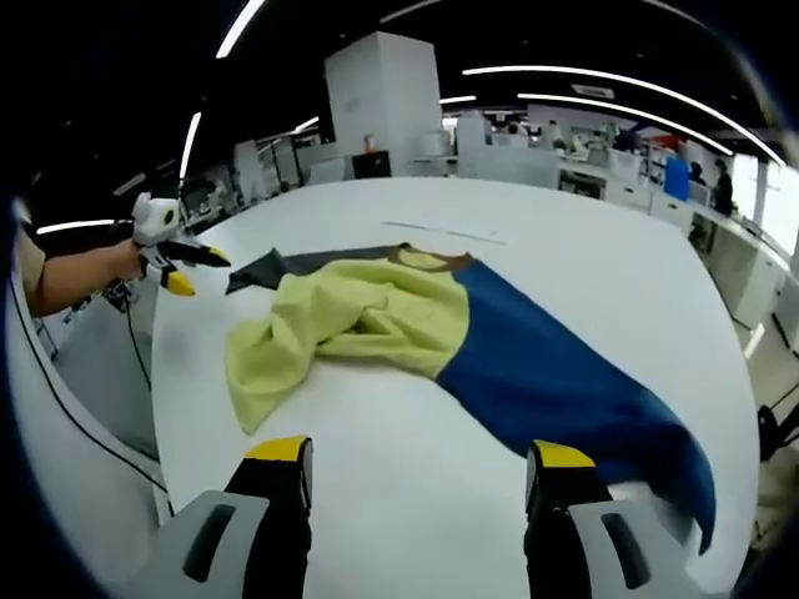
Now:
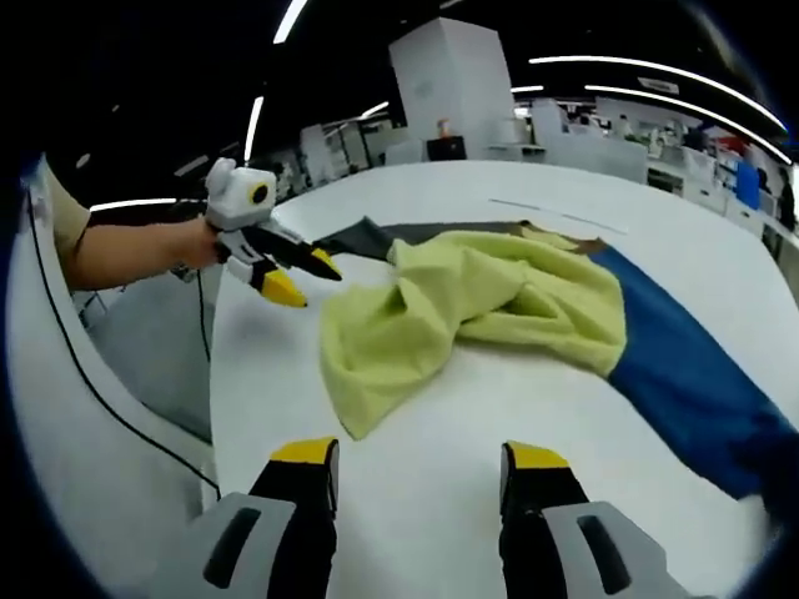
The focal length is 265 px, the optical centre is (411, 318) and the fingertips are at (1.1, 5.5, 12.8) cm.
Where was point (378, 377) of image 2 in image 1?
[259, 388]
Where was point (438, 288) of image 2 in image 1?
[296, 321]
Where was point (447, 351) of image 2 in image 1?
[304, 366]
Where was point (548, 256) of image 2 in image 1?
[410, 278]
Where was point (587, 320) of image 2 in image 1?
[420, 333]
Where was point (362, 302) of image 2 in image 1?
[252, 331]
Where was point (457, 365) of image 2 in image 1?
[316, 376]
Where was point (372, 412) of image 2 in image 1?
[257, 415]
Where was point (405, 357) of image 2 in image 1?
[276, 373]
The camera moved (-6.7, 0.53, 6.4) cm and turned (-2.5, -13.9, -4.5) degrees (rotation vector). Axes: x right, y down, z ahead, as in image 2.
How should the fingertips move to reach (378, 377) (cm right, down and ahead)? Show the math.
Match in image 1: (259, 388)
Lens distortion: too large to triangulate
Depth by eye ≈ 17.6 cm
Right of the camera = (x - centre x) · depth / focal length = (378 - 411) · 17.6 / 265 = -2.2 cm
Down from the camera = (y - centre y) · depth / focal length = (377 - 318) · 17.6 / 265 = 3.9 cm
From the fingertips = (right, down, depth) - fingertips = (-2.2, 3.9, 17.6) - (1.1, 5.5, 12.8) = (-3.3, -1.6, 4.8) cm
Between the fingers? no
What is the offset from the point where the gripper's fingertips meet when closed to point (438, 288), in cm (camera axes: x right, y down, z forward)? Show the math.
Match in image 1: (296, 321)
Lens distortion: too large to triangulate
Depth by eye ≈ 18.0 cm
Right of the camera = (x - centre x) · depth / focal length = (438 - 411) · 18.0 / 265 = 1.8 cm
Down from the camera = (y - centre y) · depth / focal length = (288 - 318) · 18.0 / 265 = -2.0 cm
From the fingertips = (right, down, depth) - fingertips = (1.8, -2.0, 18.0) - (1.1, 5.5, 12.8) = (0.7, -7.5, 5.2) cm
Between the fingers? no
